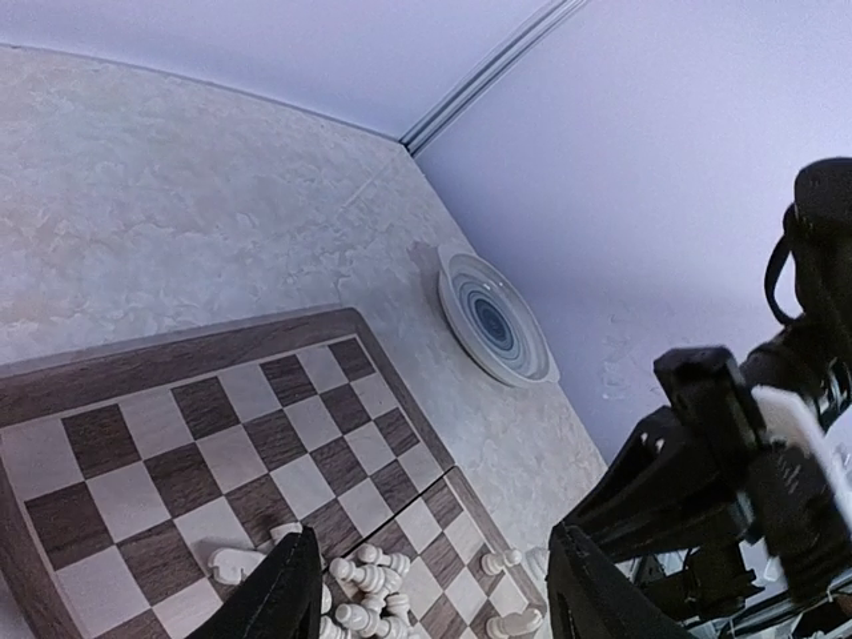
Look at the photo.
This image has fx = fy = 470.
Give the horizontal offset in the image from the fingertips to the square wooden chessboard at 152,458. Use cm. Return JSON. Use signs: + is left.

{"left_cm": 12.7}

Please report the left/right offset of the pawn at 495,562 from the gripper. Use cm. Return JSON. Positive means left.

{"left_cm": -4.6}

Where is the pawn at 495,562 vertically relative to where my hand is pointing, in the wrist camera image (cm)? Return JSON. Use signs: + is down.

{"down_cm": 19.0}

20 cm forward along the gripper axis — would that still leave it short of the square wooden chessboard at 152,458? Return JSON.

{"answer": false}

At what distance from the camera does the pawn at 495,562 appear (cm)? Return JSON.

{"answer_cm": 29.2}

